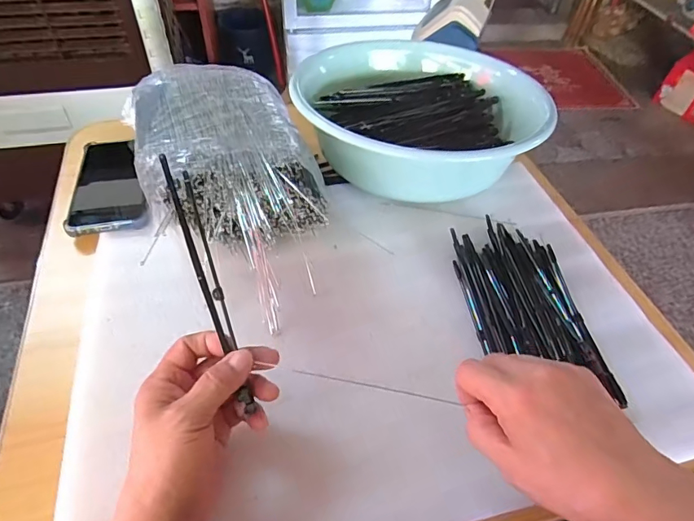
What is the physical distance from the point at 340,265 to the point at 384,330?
3.31 inches

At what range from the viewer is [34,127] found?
3.877ft

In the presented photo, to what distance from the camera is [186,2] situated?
1545 millimetres

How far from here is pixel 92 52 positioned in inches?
42.71

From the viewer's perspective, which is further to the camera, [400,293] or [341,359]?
[400,293]

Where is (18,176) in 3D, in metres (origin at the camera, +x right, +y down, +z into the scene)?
(-0.921, -0.236, 1.278)

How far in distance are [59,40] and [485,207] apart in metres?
1.050

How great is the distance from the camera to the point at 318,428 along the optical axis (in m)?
0.360

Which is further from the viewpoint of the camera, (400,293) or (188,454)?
(400,293)

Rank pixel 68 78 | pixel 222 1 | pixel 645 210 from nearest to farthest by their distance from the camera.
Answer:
pixel 68 78
pixel 645 210
pixel 222 1

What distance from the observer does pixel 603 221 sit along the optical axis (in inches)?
64.70

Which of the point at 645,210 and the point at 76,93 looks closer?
the point at 76,93

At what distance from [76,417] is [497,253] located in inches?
15.66

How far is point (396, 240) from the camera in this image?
487 millimetres

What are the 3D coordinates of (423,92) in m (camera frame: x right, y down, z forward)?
(0.101, -0.221, 0.600)

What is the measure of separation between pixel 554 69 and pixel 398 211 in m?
2.236

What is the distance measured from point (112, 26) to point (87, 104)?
0.203 meters

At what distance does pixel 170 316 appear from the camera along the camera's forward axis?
1.330ft

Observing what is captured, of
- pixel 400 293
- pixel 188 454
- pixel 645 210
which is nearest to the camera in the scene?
pixel 188 454

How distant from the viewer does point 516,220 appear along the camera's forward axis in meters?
0.520

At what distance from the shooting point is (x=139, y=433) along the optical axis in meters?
0.282

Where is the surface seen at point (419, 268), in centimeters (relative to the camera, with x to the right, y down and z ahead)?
(7.4, 0.8, 46.5)

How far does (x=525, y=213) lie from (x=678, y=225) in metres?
1.527
